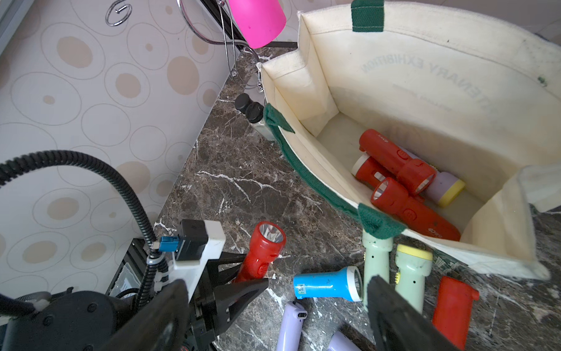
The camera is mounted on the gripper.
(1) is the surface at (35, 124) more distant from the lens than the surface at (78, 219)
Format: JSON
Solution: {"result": false}
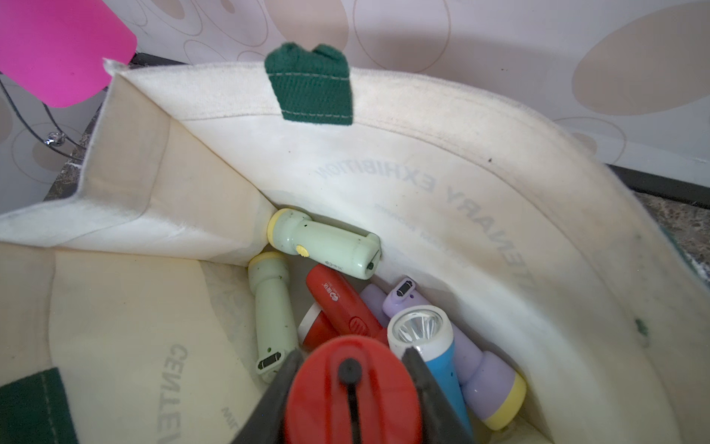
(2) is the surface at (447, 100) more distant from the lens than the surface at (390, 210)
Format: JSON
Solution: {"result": false}
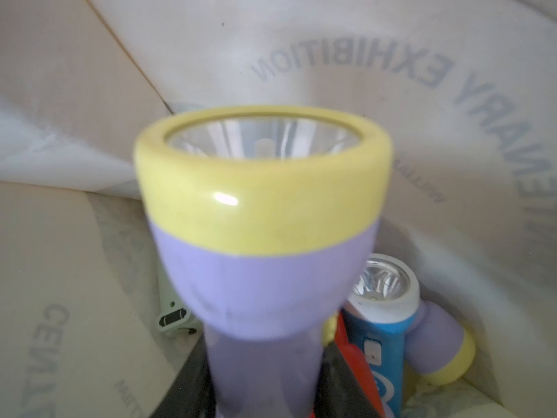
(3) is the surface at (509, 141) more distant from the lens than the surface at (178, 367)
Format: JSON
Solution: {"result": false}
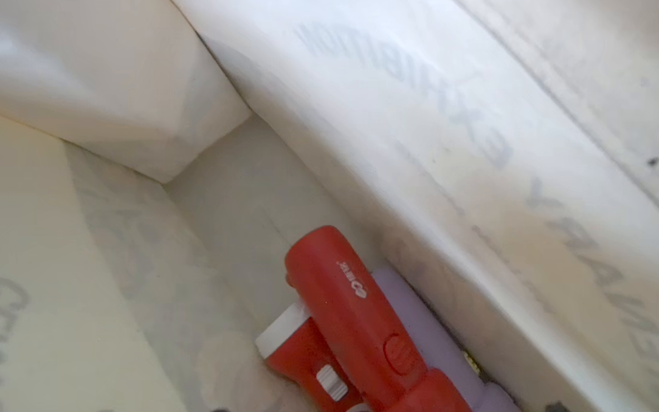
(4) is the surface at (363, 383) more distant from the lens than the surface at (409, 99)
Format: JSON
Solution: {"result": true}
